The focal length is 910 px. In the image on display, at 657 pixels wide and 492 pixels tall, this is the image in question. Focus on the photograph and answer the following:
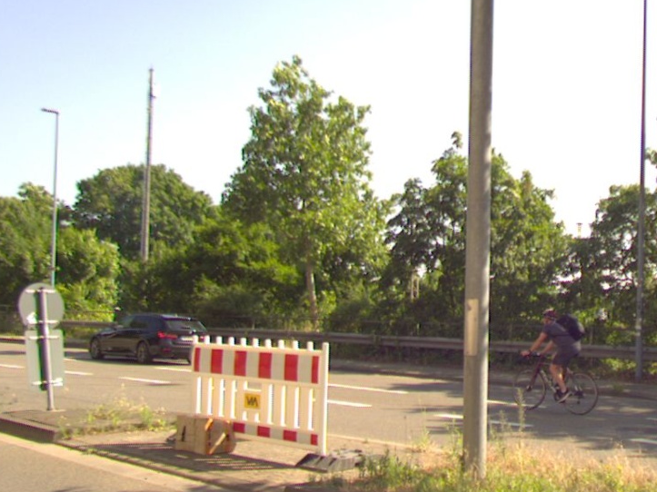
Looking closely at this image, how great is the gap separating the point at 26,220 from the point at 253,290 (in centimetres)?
1787

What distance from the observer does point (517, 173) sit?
29011 mm

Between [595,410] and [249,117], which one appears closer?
[595,410]

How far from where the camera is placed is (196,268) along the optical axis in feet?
123

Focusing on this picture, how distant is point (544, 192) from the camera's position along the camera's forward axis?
28077mm

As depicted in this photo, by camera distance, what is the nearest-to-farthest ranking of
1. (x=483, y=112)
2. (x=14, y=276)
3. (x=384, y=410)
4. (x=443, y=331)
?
(x=483, y=112) → (x=384, y=410) → (x=443, y=331) → (x=14, y=276)

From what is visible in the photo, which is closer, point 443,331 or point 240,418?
point 240,418

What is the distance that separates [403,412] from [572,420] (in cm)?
245

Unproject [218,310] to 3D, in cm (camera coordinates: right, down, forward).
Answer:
(-401, 241, 3539)

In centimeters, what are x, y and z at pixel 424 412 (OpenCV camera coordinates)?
(141, 235, 1299)

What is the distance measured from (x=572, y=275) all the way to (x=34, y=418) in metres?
17.0

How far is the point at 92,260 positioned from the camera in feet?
157

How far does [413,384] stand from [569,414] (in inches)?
249

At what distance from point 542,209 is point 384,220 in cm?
779

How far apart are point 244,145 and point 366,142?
4.28 m

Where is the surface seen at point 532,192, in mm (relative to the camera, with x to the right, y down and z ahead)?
(6124, -1558, 26686)

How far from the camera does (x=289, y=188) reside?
31.4m

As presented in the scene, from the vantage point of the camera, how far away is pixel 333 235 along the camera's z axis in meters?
30.5

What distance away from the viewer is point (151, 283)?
39890 mm

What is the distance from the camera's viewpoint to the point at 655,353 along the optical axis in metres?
20.7

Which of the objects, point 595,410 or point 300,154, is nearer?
point 595,410

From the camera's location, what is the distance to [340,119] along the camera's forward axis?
110 ft

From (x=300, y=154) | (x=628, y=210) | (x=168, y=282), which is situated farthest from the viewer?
(x=168, y=282)
